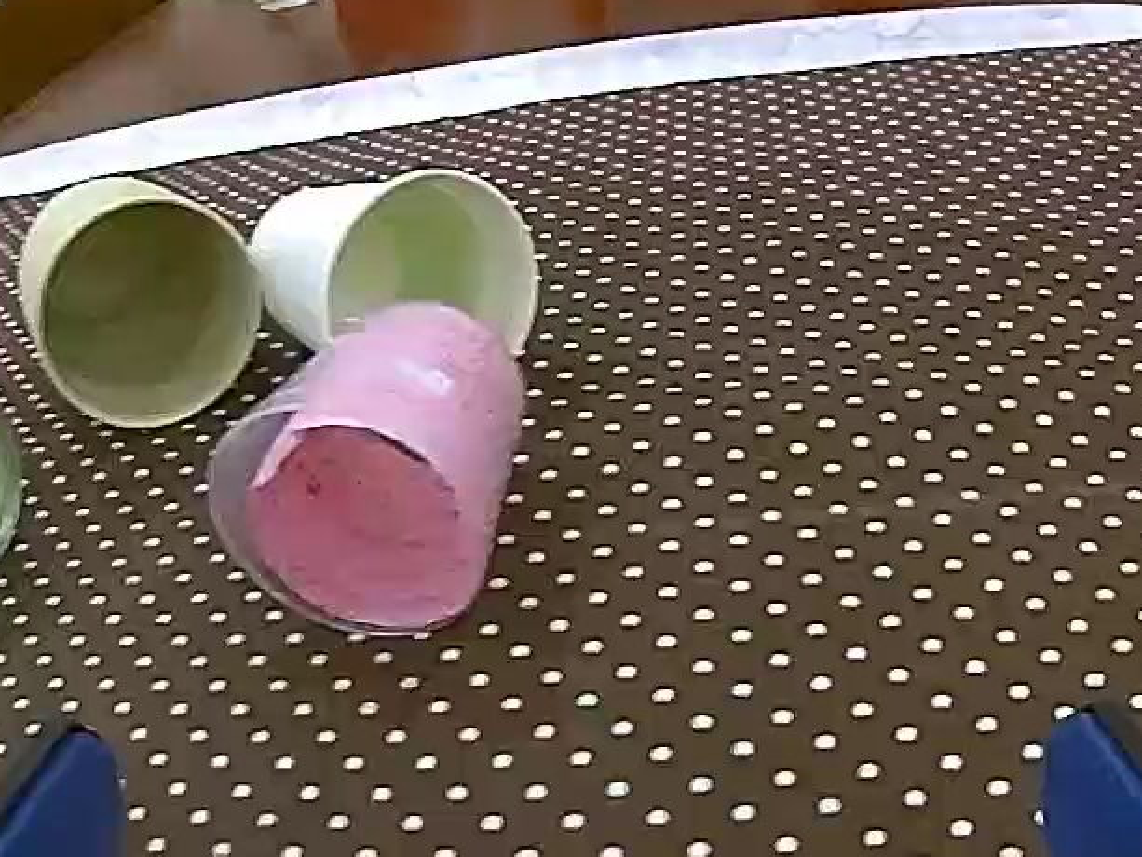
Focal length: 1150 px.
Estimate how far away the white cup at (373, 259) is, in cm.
39.0
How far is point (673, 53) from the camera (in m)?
0.606
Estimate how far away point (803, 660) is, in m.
0.253
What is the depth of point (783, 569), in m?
0.278
